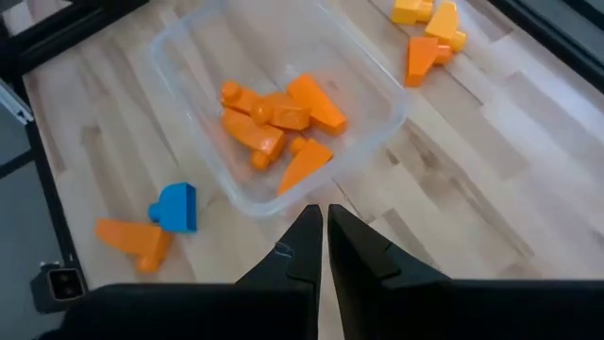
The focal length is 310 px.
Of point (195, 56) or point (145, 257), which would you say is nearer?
point (145, 257)

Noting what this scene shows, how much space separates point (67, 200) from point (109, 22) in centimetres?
34.2

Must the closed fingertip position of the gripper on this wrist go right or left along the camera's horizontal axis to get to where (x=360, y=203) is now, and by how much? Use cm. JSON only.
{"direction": "right", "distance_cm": 6.8}

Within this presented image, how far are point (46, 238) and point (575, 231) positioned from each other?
697 millimetres

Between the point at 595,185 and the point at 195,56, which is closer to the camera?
the point at 595,185

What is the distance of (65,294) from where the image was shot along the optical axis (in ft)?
1.238

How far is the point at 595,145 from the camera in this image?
0.381 metres

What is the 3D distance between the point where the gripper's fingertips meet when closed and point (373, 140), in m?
0.182

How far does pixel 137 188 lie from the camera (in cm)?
45.3

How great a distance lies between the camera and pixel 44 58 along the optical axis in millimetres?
562

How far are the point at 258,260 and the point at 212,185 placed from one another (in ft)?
0.410

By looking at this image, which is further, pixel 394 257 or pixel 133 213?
pixel 133 213

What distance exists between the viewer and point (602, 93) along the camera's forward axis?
401mm

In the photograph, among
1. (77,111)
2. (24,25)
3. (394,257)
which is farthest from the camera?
(24,25)

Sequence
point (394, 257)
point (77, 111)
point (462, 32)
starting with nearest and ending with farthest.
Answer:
1. point (394, 257)
2. point (462, 32)
3. point (77, 111)

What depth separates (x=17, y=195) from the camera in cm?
47.0

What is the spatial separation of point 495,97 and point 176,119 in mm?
472

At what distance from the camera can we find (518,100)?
415mm

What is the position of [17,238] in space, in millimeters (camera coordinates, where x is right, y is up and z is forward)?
(-416, -104, 445)

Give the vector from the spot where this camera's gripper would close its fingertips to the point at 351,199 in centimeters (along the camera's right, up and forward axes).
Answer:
(5.6, -2.4, 29.5)

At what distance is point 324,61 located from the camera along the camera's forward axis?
0.480 m

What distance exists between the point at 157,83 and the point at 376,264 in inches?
21.34

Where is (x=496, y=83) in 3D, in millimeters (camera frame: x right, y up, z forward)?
(276, 118, 427)

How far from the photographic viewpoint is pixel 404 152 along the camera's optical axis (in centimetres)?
41.5

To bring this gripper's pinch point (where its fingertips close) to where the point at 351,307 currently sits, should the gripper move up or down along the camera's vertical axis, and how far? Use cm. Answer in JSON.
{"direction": "down", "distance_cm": 1.7}

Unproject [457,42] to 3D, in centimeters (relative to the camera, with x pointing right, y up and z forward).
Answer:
(22.2, 17.8, 43.0)

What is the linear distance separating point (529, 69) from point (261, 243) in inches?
17.45
